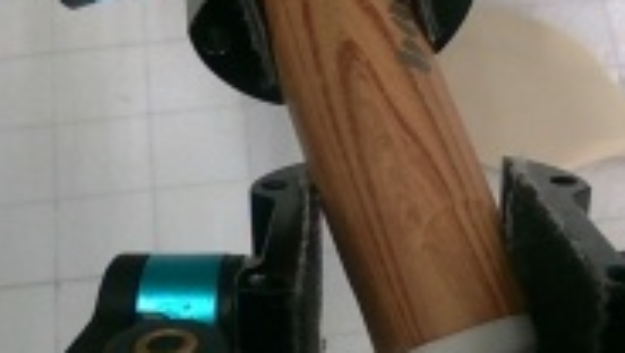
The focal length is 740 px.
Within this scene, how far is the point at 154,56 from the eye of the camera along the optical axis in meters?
0.189

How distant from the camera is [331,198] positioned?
0.088 m

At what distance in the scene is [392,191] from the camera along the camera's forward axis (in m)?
0.082

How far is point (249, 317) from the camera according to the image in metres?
0.072

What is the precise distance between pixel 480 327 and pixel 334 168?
0.081 ft

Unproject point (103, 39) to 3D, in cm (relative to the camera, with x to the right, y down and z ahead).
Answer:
(-5.3, -3.5, 19.1)

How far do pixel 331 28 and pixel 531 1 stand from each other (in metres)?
0.119

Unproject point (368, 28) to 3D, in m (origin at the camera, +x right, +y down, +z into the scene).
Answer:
(0.007, -0.018, 0.089)

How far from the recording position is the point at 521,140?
174mm

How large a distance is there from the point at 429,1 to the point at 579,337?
0.154ft

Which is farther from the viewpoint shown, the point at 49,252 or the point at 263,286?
the point at 49,252

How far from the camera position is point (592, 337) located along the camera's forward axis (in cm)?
6.7

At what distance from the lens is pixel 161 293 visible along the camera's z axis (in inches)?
2.99

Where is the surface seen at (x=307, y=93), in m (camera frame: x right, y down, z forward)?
(-0.001, -0.010, 0.090)

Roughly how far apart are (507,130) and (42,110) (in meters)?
0.114

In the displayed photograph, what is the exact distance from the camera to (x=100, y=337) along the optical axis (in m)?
0.076

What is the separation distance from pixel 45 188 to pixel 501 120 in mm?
111

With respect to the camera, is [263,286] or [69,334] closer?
[263,286]

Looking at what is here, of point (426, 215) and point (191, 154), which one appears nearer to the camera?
point (426, 215)

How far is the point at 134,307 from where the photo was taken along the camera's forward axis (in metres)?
0.076
